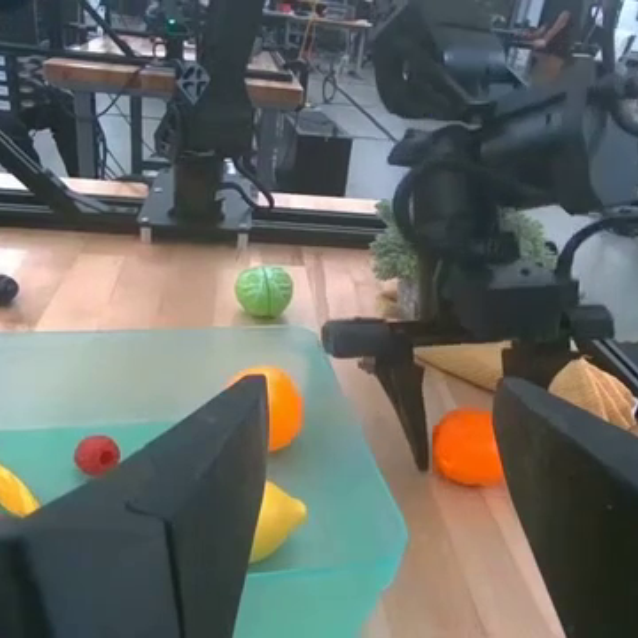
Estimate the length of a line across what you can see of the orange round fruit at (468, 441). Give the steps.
True size ≈ 4.7 cm
Opposite edges: (468, 410), (468, 484)
Size in the image = 484 - 410 = 74 px
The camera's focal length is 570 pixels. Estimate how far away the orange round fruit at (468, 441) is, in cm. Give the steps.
Distance = focal length · true size / size in the image = 570 · 4.7 / 74 = 36.2 cm
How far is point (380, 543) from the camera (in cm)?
24.8
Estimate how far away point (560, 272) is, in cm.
33.2
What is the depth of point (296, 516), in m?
0.293
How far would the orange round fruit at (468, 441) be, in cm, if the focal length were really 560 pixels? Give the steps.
Distance = focal length · true size / size in the image = 560 · 4.7 / 74 = 35.6 cm
